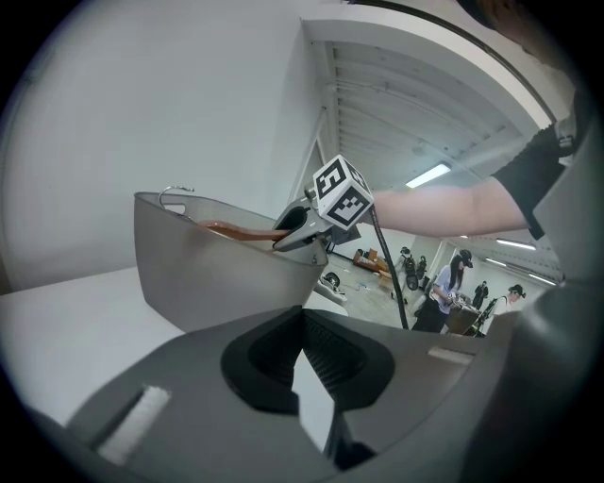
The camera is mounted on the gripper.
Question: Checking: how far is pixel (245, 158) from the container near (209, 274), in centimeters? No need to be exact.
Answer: A straight line from pixel (245, 158) to the container near (209, 274) would be 86 centimeters long.

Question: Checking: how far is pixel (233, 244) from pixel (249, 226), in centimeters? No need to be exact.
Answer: A straight line from pixel (233, 244) to pixel (249, 226) would be 28 centimeters long.

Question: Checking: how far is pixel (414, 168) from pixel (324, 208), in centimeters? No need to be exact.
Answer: A straight line from pixel (414, 168) to pixel (324, 208) would be 330 centimeters long.

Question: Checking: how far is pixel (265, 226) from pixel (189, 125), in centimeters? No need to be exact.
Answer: A straight line from pixel (265, 226) to pixel (189, 125) would be 53 centimeters long.

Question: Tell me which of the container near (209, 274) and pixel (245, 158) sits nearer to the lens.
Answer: Out of the container near (209, 274) and pixel (245, 158), closest to the camera is the container near (209, 274).

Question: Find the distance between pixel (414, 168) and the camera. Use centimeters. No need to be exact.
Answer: The distance from the camera to pixel (414, 168) is 222 centimeters.

